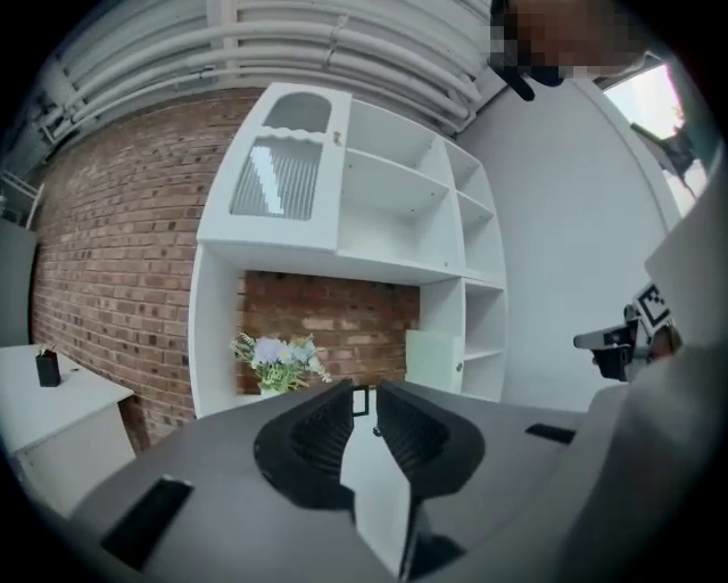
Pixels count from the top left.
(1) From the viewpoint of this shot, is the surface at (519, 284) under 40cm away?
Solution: No.
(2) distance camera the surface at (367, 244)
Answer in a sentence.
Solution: The image puts the surface at (367, 244) at a depth of 66.7cm.
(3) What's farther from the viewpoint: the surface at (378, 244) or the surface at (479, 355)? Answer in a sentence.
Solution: Comparing how far the surface at (378, 244) and the surface at (479, 355) are from the camera, the farther is the surface at (378, 244).
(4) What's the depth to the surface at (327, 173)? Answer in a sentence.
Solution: In camera coordinates, the surface at (327, 173) has a depth of 36.3cm.
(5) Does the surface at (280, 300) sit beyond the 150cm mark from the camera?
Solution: No.
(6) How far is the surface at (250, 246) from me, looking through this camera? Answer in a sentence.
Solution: The surface at (250, 246) lies at roughly 31.8cm from the camera.
